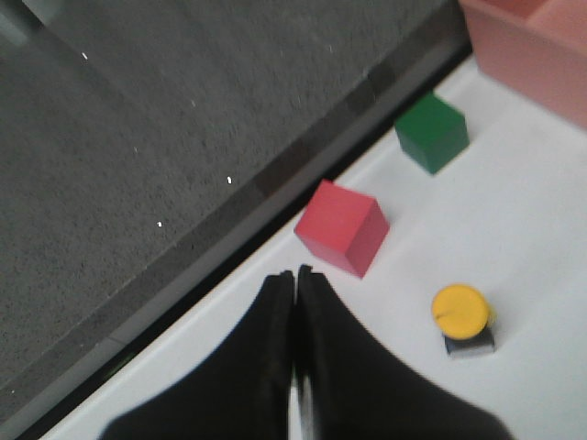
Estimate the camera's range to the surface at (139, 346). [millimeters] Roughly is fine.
Looks like 505 mm.
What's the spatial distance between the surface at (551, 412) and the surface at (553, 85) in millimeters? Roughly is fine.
It's about 272 mm.
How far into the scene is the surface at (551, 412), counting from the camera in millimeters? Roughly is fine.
Depth: 328 mm.
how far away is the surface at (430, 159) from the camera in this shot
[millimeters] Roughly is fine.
Estimated at 440 mm.
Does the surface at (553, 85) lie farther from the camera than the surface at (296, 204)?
No
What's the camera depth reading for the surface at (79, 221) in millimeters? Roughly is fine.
It's roughly 503 mm from the lens.
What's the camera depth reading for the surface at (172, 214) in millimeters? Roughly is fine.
It's about 449 mm away.
